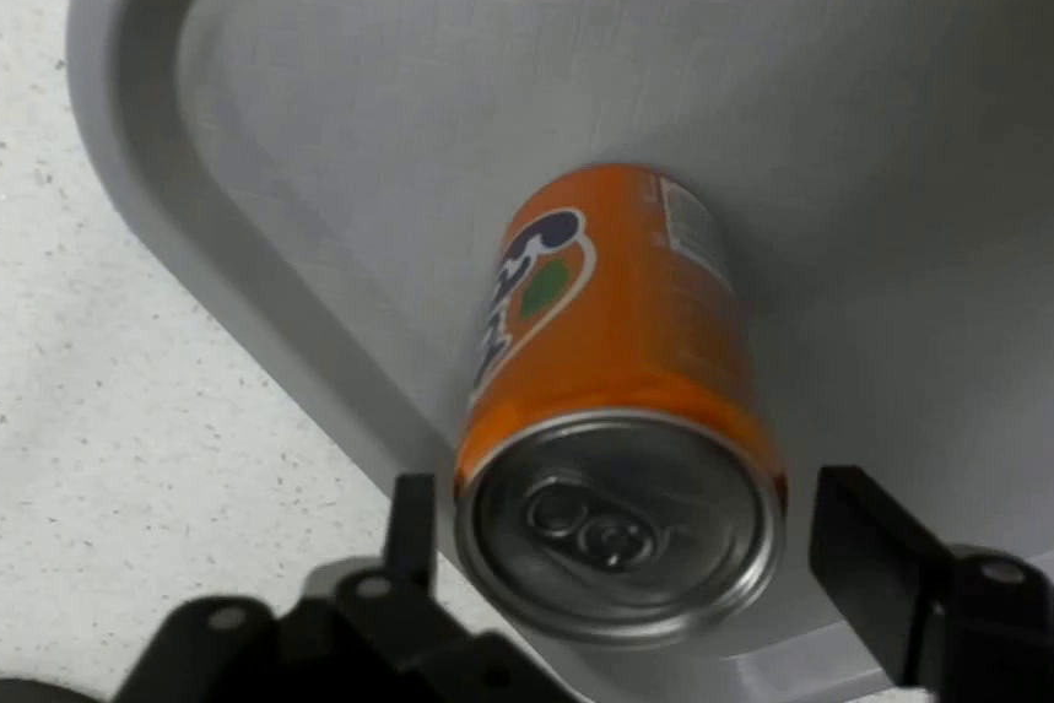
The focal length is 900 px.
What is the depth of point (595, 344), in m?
0.150
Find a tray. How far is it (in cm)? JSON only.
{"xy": [958, 153], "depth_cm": 20.6}
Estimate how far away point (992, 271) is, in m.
0.222
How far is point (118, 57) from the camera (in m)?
0.203
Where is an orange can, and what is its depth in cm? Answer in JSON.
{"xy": [620, 485], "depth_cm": 14.3}
